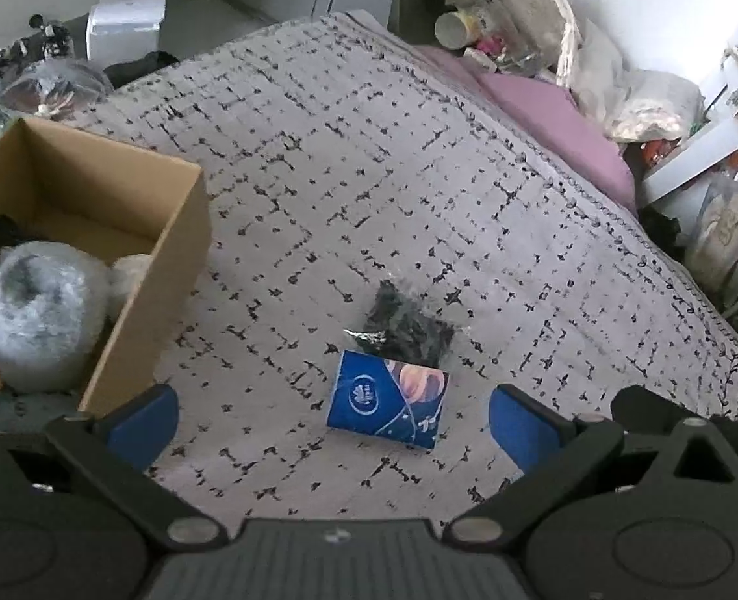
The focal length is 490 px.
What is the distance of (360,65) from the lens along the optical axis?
0.515 m

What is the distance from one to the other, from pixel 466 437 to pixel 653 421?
17.5cm

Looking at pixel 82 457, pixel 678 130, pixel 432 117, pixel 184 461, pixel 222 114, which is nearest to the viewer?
pixel 82 457

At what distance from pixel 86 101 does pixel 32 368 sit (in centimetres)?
94.6

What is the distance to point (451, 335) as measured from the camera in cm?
36.6

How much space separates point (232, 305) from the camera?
0.339 metres

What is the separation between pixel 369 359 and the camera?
31.3 centimetres

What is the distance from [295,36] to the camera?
51.6 centimetres

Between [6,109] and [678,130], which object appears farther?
[6,109]

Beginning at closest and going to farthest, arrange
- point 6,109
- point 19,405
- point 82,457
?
point 82,457 < point 19,405 < point 6,109

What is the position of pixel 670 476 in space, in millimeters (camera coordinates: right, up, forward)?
(52, -31, 68)

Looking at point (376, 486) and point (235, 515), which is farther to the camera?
point (376, 486)

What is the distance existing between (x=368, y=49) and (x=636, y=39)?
2.036ft

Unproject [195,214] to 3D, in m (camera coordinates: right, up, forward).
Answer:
(-0.105, 0.052, 0.277)

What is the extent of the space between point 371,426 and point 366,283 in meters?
0.126

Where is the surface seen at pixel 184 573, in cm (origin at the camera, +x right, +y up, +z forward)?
(-2.2, -3.4, 5.0)

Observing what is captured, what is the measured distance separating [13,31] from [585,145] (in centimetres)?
137.2

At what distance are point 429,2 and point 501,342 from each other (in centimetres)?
56.2

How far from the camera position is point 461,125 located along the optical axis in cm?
50.4

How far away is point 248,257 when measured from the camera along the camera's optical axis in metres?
0.363

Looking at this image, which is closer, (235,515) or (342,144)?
(235,515)

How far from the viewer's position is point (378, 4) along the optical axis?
108.3 cm

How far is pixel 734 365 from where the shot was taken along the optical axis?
1.520ft
